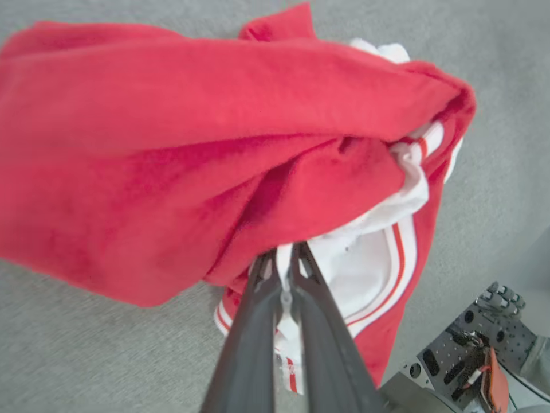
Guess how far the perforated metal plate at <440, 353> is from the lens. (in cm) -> Looks like 49.1 cm.
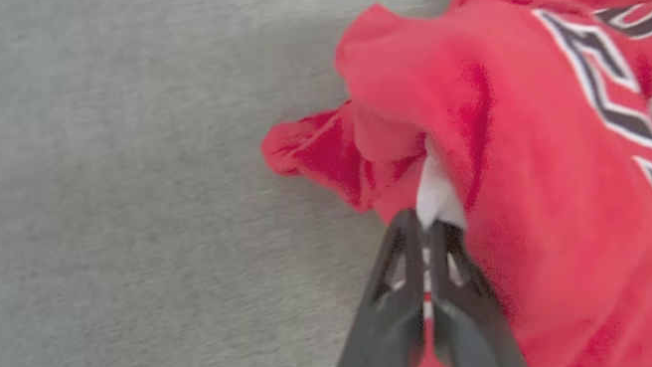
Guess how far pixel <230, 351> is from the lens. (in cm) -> Looks like 21.3 cm.
